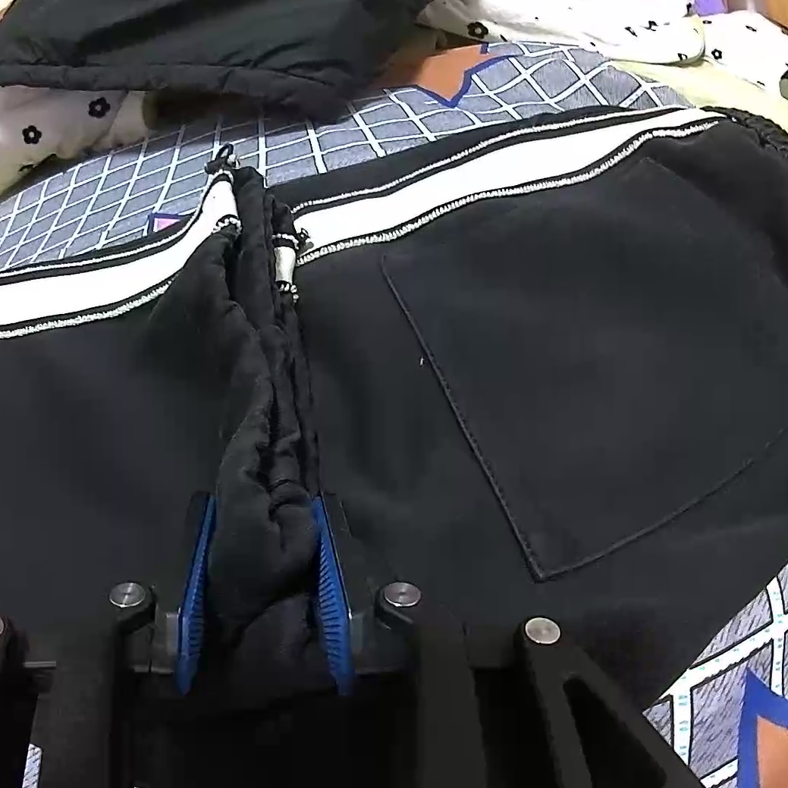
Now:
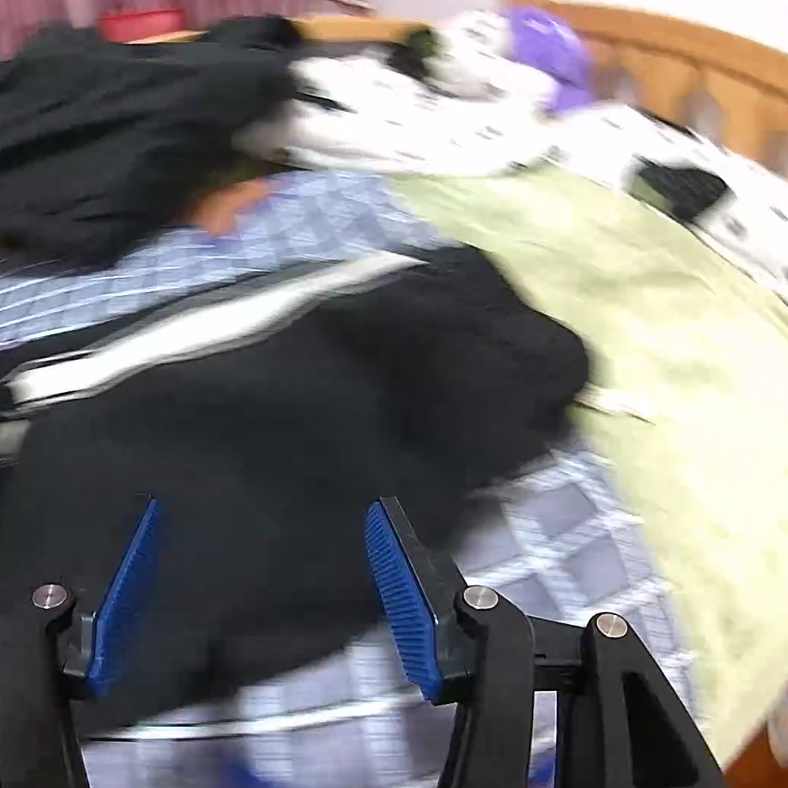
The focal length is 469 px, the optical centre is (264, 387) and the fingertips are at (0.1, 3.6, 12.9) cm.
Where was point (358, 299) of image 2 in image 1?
[683, 140]
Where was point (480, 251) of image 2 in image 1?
[756, 116]
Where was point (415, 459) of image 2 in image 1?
out of view
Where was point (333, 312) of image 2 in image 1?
[663, 151]
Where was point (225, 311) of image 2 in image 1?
[543, 145]
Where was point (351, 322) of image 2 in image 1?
[694, 161]
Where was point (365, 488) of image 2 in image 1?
[777, 342]
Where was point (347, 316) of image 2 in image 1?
[685, 155]
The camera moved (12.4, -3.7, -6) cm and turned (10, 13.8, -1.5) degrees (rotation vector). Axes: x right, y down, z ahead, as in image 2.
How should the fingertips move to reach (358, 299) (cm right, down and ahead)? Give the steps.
In image 1: (683, 140)
Lens distortion: too large to triangulate
Estimated depth ≈ 25.5 cm
Right of the camera ≈ 5.2 cm
Down from the camera ≈ -5.0 cm
Offset = (right, down, depth) - fingertips = (5.2, -5.0, 25.5) - (0.1, 3.6, 12.9) = (5.1, -8.6, 12.6) cm
Is that point where the fingertips would close? no
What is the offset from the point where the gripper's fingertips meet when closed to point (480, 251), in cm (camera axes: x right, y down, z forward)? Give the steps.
In image 1: (756, 116)
Lens distortion: too large to triangulate
Estimated depth ≈ 25.7 cm
Right of the camera ≈ 13.2 cm
Down from the camera ≈ -8.4 cm
Offset = (right, down, depth) - fingertips = (13.2, -8.4, 25.7) - (0.1, 3.6, 12.9) = (13.1, -12.0, 12.8) cm
Is that point where the fingertips would close? no
